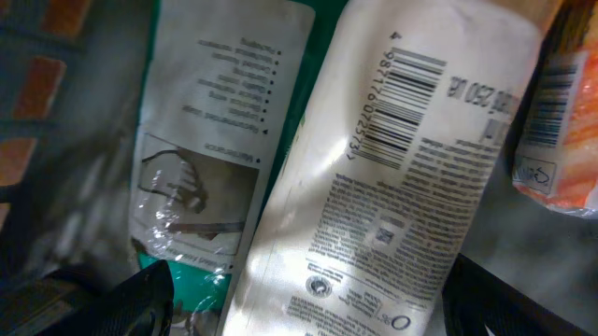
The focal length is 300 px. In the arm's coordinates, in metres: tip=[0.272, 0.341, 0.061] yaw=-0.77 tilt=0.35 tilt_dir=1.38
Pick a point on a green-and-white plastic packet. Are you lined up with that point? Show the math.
Green-and-white plastic packet: at (229, 45)
Spot straight below the gripper: (297, 276)
Gap right in the picture ≈ -0.034 m
Gap up in the picture ≈ 0.078 m
Picture right, in the arm's axes = (cos(yaw), sin(yaw)) = (cos(-0.77), sin(-0.77)) = (0.718, -0.696)
Picture up, in the arm's axes = (-sin(yaw), cos(yaw)) = (0.696, 0.718)
Move = gap right · picture right + gap up · picture up = -0.034 · (0.718, -0.696) + 0.078 · (0.696, 0.718) = (0.030, 0.080) m
Target = tip + move = (0.272, 0.341) + (0.030, 0.080) = (0.302, 0.421) m
Length of the move = √(0.030² + 0.080²) = 0.085 m
Lined up (within 0.02 m)? 0.085 ≥ 0.02, so no
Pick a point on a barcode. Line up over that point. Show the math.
Barcode: at (399, 104)
Spot straight below the gripper: (297, 276)
Gap right in the picture ≈ 0.027 m
Gap up in the picture ≈ 0.053 m
Picture right, in the arm's axes = (cos(yaw), sin(yaw)) = (cos(-0.77), sin(-0.77)) = (0.718, -0.696)
Picture up, in the arm's axes = (-sin(yaw), cos(yaw)) = (0.696, 0.718)
Move = gap right · picture right + gap up · picture up = 0.027 · (0.718, -0.696) + 0.053 · (0.696, 0.718) = (0.056, 0.019) m
Target = tip + move = (0.272, 0.341) + (0.056, 0.019) = (0.328, 0.360) m
Length of the move = √(0.056² + 0.019²) = 0.059 m
Lined up before moving (within 0.02 m)? 0.059 ≥ 0.02, so no
